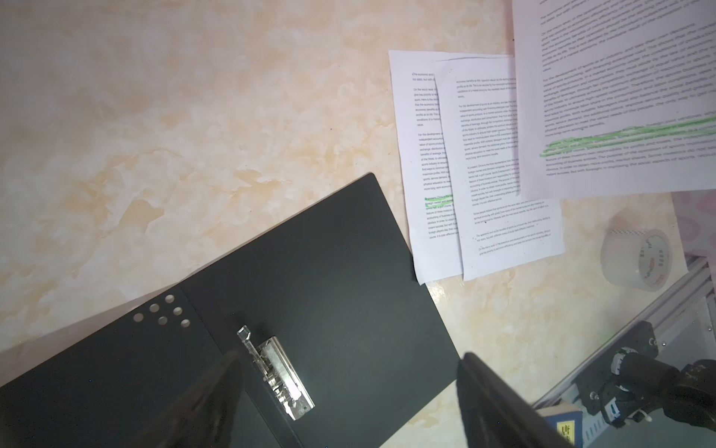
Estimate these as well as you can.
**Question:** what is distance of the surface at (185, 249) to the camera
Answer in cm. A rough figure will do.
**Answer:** 27 cm

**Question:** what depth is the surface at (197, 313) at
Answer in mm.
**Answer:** 275 mm

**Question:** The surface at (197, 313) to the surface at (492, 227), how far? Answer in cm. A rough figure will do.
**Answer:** 41 cm

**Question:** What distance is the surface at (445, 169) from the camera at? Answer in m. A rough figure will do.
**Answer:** 0.36 m

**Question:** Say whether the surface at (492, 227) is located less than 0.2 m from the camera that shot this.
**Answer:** no

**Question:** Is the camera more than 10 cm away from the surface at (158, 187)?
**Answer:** yes

